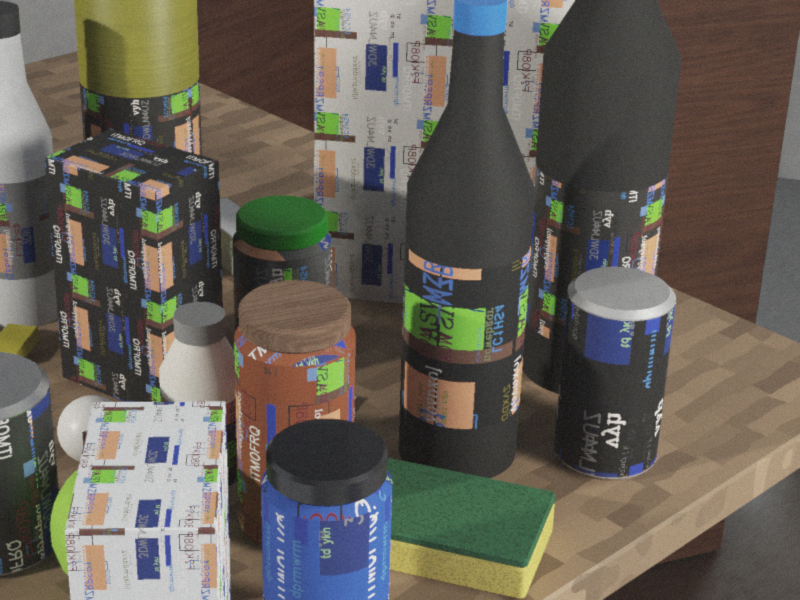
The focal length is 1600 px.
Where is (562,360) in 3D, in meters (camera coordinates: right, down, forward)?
(0.101, 0.038, 0.997)

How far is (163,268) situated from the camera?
100.8 centimetres

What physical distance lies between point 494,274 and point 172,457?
0.272m

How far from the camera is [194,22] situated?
1.156 meters

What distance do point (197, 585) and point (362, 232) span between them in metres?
0.519

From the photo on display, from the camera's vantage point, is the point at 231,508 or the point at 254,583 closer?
the point at 254,583

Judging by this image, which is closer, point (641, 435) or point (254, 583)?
point (254, 583)

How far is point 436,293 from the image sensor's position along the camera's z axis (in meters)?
0.944

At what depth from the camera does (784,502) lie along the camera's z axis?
2.365 metres

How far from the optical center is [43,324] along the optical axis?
1.164 metres

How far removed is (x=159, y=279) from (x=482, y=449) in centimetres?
23.0

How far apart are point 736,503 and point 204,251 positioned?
0.381 metres

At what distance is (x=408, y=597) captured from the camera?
0.899m

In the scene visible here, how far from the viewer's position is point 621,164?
1.013 meters

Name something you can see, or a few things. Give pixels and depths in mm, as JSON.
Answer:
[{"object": "jar", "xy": [326, 513], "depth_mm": 774}, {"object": "bottle", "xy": [467, 266], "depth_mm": 930}]

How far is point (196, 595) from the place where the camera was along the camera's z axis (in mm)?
703

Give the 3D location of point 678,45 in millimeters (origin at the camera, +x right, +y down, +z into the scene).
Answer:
(322, -294, 1844)

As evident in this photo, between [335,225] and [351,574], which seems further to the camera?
[335,225]
